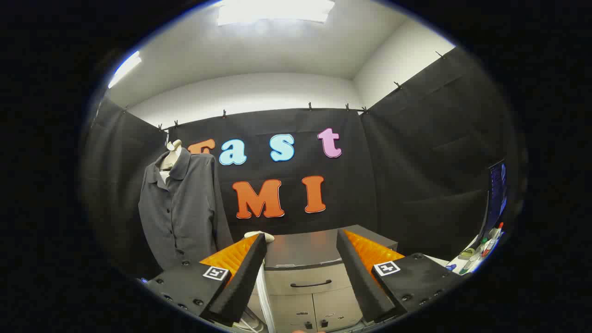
Of the two, the pale mannequin torso at (x=172, y=155) and the dark grey buttoned shirt at (x=182, y=210), which one is farther back?
pale mannequin torso
Estimate, in the real 3D scene, the distance from the pale mannequin torso at (x=172, y=155) to the low grey cabinet at (x=307, y=277). Answer in meters. Leave out the unit.
0.772
Can you tell me which is farther away, the low grey cabinet at (x=307, y=277) or the spot at pixel (x=360, y=117)?
spot at pixel (x=360, y=117)
What's the distance to the spot at pixel (x=184, y=227) from the camera position in meters? Leave out the unit.
0.408
When you look at this picture and think about how far things are from the camera, which would you say is nearer, the spot at pixel (x=279, y=215) or the spot at pixel (x=279, y=113)?
spot at pixel (x=279, y=215)
hey which is further back, the spot at pixel (x=216, y=181) or the spot at pixel (x=294, y=110)
spot at pixel (x=294, y=110)
how far away is the spot at pixel (x=294, y=110) from the dark grey buttoned shirt at (x=182, y=210)
Answer in meters. Leave out the unit.
1.367
At what distance from the camera does the spot at pixel (x=300, y=196) appear in meters? Leave out the unit.
1.205
